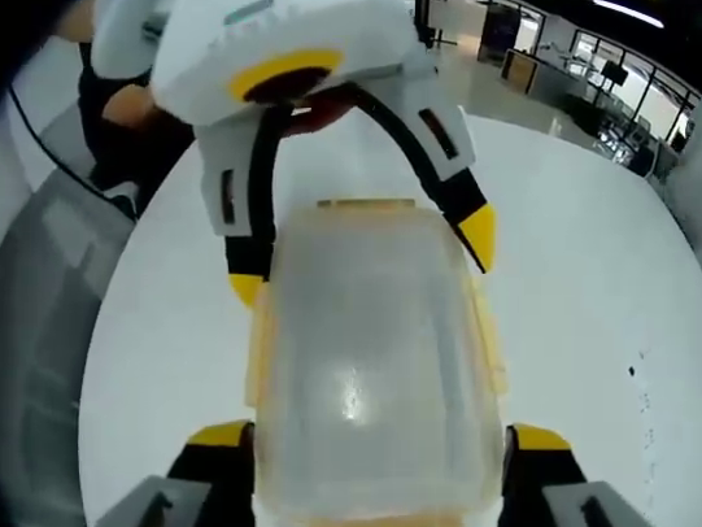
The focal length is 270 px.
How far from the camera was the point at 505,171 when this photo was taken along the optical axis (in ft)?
1.066

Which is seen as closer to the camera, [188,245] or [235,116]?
[235,116]

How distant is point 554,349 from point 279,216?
291 mm

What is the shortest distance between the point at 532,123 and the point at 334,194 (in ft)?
10.968

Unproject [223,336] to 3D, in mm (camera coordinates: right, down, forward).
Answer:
(-103, 56, 196)

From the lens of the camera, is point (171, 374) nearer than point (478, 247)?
No

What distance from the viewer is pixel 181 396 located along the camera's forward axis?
166 mm

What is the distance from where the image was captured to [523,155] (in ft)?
1.193

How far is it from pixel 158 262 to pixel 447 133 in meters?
0.296

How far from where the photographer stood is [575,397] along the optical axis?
5.80 inches

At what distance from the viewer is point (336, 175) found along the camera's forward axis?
310mm

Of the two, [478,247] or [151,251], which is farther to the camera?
[151,251]

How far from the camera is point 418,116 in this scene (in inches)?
4.07

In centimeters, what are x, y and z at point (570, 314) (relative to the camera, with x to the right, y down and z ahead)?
(20.7, 4.3, 19.3)

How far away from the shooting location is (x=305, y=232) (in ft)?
0.521

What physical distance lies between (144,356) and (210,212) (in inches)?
6.64

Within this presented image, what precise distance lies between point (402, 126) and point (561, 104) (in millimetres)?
5010

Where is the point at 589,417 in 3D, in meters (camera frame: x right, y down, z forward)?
(0.200, 0.124, 0.134)

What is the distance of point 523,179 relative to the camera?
1.038ft

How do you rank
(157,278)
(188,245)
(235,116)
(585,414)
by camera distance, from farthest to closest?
1. (188,245)
2. (157,278)
3. (585,414)
4. (235,116)

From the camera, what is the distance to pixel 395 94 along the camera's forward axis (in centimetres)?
9.7

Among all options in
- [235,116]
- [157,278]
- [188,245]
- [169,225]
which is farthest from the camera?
[169,225]

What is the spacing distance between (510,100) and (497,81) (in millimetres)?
1112
